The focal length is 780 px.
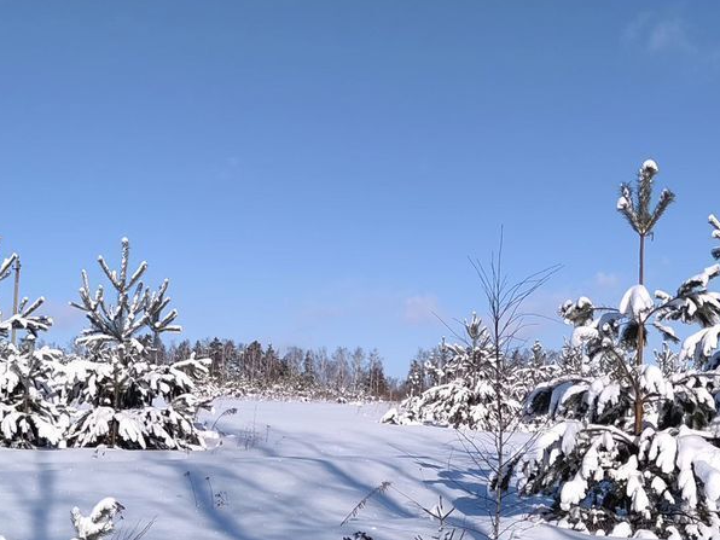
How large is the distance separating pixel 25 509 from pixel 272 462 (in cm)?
390

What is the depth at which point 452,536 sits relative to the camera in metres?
6.05

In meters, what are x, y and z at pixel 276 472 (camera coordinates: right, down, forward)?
(-0.94, 2.34, 8.82)

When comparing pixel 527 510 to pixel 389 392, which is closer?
pixel 527 510

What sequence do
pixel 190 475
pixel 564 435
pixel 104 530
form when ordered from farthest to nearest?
pixel 190 475 → pixel 564 435 → pixel 104 530

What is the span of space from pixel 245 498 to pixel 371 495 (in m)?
1.41

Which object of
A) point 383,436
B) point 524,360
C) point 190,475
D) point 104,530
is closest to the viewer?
point 104,530

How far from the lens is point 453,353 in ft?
85.2

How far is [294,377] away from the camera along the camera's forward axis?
176ft

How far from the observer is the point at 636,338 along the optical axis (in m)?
7.23

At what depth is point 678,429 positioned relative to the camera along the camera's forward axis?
266 inches

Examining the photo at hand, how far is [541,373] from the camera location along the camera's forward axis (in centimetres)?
2655

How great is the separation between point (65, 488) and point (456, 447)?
8756 mm

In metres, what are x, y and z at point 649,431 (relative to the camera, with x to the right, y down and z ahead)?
(2.60, 1.46, 6.72)

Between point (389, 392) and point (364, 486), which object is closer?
point (364, 486)

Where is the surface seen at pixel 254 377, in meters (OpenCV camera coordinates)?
(-7.00, 7.42, 52.81)

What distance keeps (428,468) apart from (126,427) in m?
4.71

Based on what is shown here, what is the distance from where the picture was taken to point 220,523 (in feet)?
19.6

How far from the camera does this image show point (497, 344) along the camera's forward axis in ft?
21.7

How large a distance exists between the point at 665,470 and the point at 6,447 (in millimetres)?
9342

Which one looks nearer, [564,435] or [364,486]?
[564,435]

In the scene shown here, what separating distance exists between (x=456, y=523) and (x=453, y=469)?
13.7ft

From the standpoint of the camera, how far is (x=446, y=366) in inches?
1061
